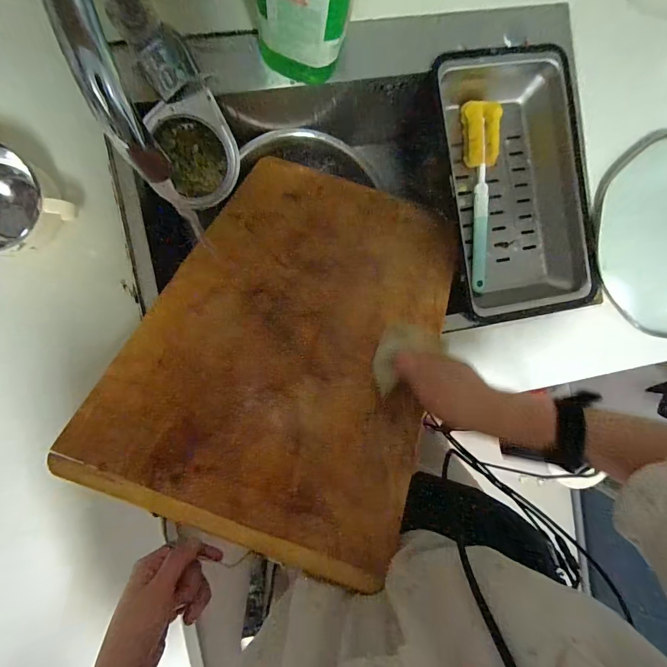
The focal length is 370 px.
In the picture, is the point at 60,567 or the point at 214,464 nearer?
the point at 214,464

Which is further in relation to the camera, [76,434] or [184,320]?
[184,320]

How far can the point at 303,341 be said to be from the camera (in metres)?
0.470

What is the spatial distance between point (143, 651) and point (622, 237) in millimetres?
845

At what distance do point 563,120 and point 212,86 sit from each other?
0.533 m

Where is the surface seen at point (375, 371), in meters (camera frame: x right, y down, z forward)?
(0.050, 0.046, 0.442)

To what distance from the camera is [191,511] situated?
0.365 metres

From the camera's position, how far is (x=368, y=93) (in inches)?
22.93

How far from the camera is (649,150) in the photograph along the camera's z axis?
1.837 feet

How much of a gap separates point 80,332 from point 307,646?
2.148 ft

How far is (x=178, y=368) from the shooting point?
0.432m

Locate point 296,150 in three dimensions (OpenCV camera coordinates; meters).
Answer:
(-0.064, -0.315, 0.633)

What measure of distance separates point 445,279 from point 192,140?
16.49 inches

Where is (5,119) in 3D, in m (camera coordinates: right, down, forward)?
(-0.423, -0.275, 0.474)

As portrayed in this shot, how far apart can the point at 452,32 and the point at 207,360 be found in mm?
574

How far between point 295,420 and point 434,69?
50.8 centimetres

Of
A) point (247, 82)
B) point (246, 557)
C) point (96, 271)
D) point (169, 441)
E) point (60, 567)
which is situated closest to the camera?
point (246, 557)

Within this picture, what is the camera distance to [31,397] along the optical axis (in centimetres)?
60.6

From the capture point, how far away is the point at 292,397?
43.1cm

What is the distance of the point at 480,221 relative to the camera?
0.587 meters

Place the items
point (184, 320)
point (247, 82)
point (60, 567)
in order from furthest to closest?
point (60, 567) > point (247, 82) > point (184, 320)

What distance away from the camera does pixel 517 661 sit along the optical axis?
197 mm

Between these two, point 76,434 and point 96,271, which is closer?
point 76,434
